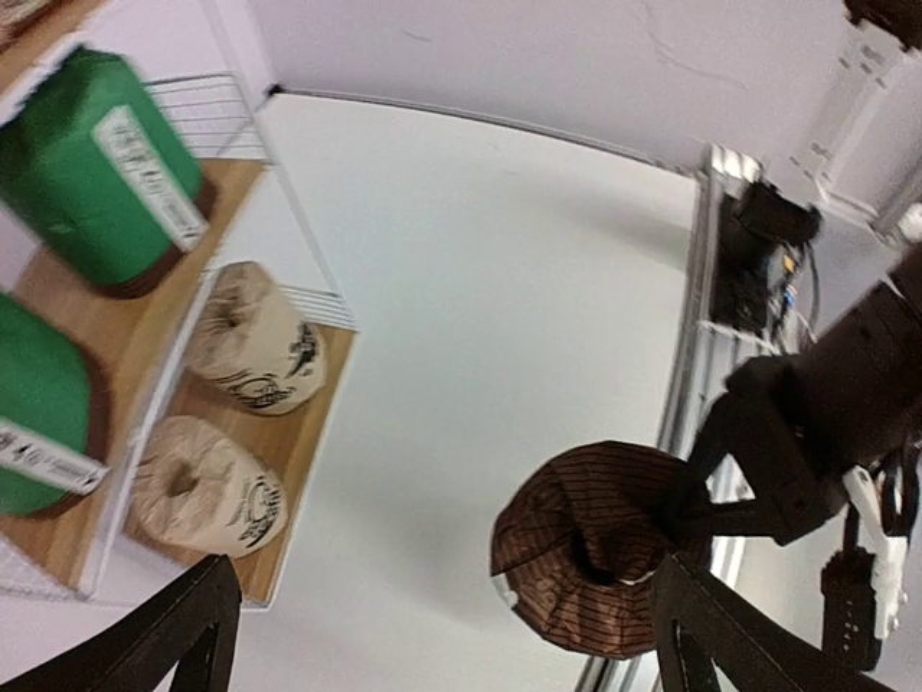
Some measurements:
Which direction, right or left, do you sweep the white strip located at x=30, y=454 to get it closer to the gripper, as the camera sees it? right
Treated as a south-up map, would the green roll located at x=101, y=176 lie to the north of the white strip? no
